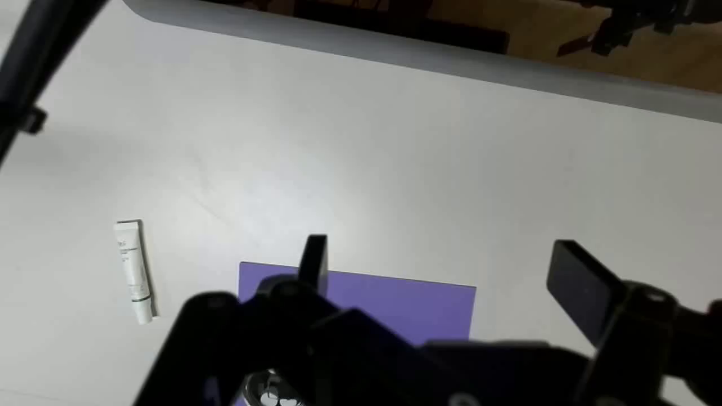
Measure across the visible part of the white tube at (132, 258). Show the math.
Real size ≈ 14.3 cm
Edges: (125, 221), (145, 323)
Size in pixels = √((145 - 125)² + (323 - 221)²) = 104 px
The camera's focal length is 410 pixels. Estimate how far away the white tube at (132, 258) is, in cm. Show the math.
Depth = focal length · real size / size in pixels = 410 · 14.3 / 104 = 56.4 cm
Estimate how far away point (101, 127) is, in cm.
52.9
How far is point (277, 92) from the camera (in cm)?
51.3
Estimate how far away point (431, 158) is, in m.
0.53
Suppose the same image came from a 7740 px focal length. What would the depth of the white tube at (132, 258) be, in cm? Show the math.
Depth = focal length · real size / size in pixels = 7740 · 14.3 / 104 = 1064.2 cm
